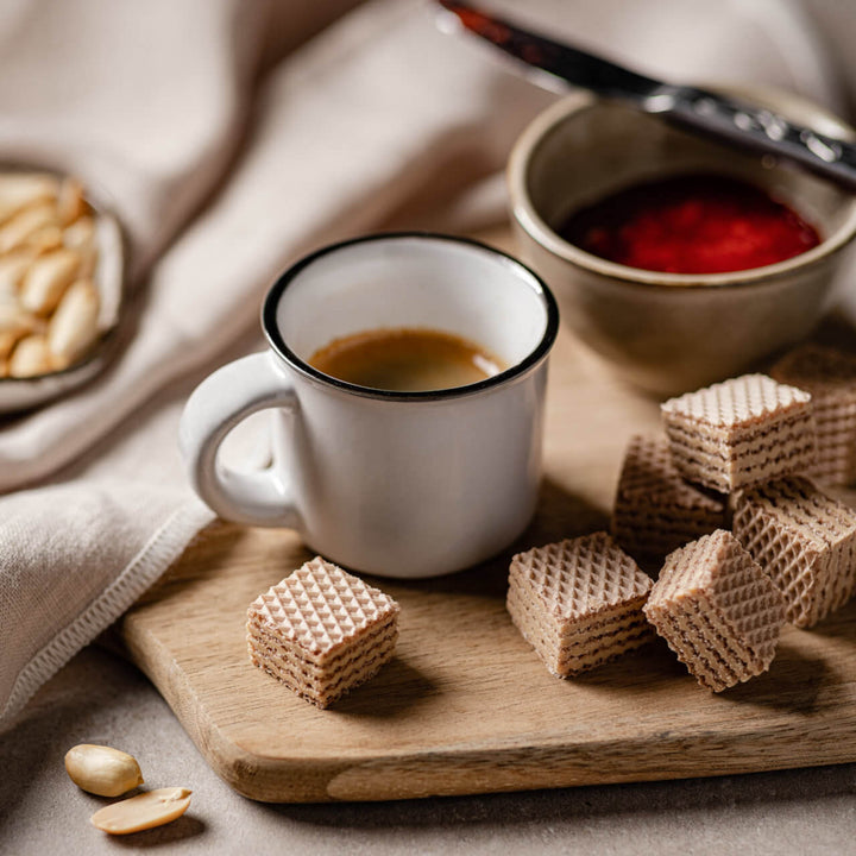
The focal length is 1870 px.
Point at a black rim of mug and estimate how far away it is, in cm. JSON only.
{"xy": [421, 394], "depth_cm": 36.7}
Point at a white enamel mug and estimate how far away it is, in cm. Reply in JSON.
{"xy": [383, 436], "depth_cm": 37.5}
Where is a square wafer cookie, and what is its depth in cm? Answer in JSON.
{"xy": [717, 611], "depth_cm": 36.0}
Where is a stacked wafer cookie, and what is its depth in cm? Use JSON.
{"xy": [741, 432], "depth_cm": 38.0}
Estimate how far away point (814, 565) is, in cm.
37.6
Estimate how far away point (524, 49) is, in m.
0.476
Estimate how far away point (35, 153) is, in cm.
50.6
